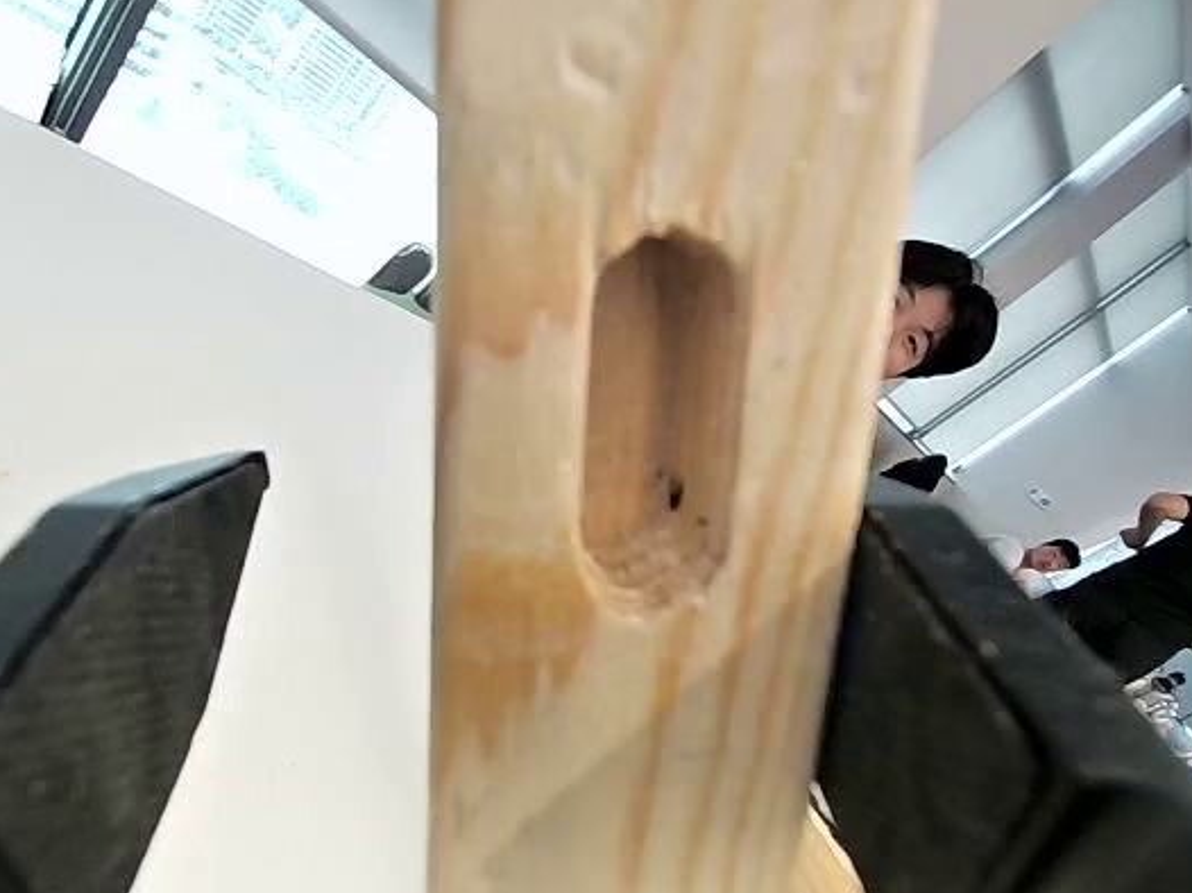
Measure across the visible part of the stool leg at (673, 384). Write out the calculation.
Real span: about 4.2 cm
Opposite edges: (438, 383), (875, 386)
Span in the image = sqrt((875 - 438)^2 + (386 - 383)^2) = 437 px
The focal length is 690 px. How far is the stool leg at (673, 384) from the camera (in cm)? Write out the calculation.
Distance from the camera = focal length * real span / span in the image = 690 * 4.2 / 437 = 6.6 cm
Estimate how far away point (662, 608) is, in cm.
7.0
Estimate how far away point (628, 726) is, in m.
0.072
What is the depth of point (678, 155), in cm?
5.9
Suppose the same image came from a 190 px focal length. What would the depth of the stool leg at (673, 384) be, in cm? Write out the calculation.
Distance from the camera = focal length * real span / span in the image = 190 * 4.2 / 437 = 1.8 cm
